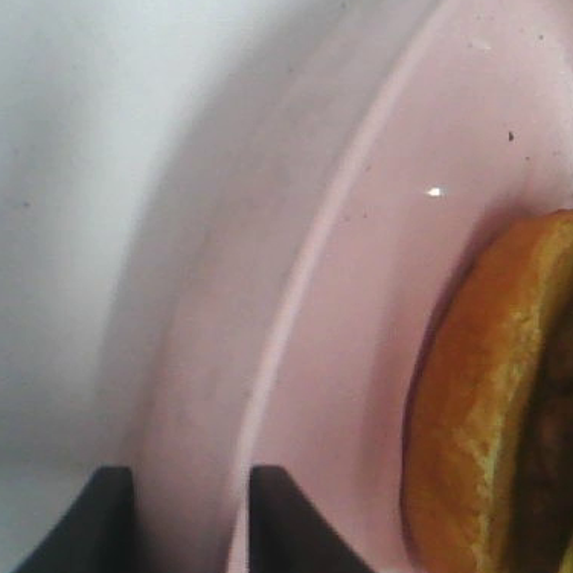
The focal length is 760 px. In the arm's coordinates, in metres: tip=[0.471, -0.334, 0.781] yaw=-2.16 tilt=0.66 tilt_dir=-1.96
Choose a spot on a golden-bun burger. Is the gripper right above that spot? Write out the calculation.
Golden-bun burger: at (558, 428)
Spot straight below the gripper: (102, 463)
Error right in the image ≈ 0.070 m
Error up in the image ≈ 0.006 m
Image right, in the arm's axes = (cos(yaw), sin(yaw)) = (cos(-2.16), sin(-2.16)) = (-0.556, -0.831)
Image up, in the arm's axes = (-sin(yaw), cos(yaw)) = (0.831, -0.556)
Move = error right × image right + error up × image up = 0.070 × (-0.556, -0.831) + 0.006 × (0.831, -0.556) = (-0.034, -0.062) m
Target = tip + move = (0.471, -0.334) + (-0.034, -0.062) = (0.437, -0.396) m
Length of the move = √((-0.034)² + (-0.062)²) = 0.071 m
Lined up (within 0.02 m)? 0.071 ≥ 0.02, so no
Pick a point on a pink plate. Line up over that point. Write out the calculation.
Pink plate: at (345, 291)
Spot straight below the gripper: (102, 463)
Error right in the image ≈ 0.044 m
Error up in the image ≈ 0.030 m
Image right, in the arm's axes = (cos(yaw), sin(yaw)) = (cos(-2.16), sin(-2.16)) = (-0.556, -0.831)
Image up, in the arm's axes = (-sin(yaw), cos(yaw)) = (0.831, -0.556)
Move = error right × image right + error up × image up = 0.044 × (-0.556, -0.831) + 0.030 × (0.831, -0.556) = (0.000, -0.053) m
Target = tip + move = (0.471, -0.334) + (0.000, -0.053) = (0.471, -0.387) m
Length of the move = √(0.000² + (-0.053)²) = 0.053 m
Lined up before the move (within 0.02 m)? 0.053 ≥ 0.02, so no
